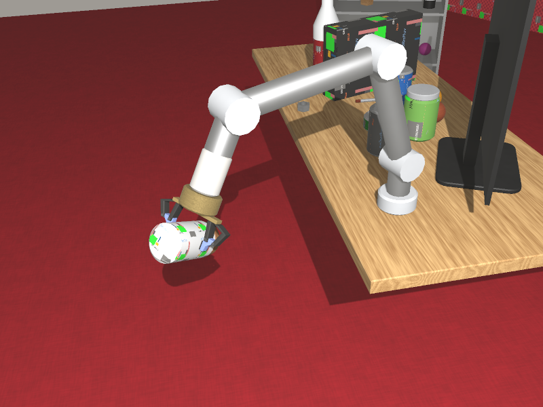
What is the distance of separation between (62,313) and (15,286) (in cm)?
24.8

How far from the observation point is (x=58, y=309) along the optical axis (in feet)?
5.74

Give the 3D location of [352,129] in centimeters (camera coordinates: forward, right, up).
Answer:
(135.3, 20.6, 18.7)

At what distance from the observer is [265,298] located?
1.76 metres

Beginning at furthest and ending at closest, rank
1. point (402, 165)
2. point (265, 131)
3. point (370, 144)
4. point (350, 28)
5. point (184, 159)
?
point (265, 131) > point (184, 159) > point (350, 28) > point (370, 144) > point (402, 165)

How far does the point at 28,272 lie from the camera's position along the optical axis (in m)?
1.91

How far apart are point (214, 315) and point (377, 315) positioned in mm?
516

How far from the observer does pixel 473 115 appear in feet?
3.60

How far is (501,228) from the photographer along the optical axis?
0.98 m

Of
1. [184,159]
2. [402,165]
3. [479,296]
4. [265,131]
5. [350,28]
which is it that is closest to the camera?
[402,165]

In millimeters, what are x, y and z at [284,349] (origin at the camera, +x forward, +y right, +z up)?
(1577, 37, -431)

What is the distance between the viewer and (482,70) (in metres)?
1.04

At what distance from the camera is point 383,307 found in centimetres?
170.5

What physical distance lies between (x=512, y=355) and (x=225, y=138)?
118.5 cm

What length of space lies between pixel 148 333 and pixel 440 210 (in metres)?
1.01

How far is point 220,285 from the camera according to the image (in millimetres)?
1817

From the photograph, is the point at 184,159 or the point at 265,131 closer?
the point at 184,159

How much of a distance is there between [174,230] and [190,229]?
0.112 feet

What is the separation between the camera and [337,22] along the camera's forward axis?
1.46 m

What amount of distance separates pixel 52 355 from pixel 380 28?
1340mm

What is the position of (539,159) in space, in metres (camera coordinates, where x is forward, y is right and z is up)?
(1.196, 0.601, 0.100)
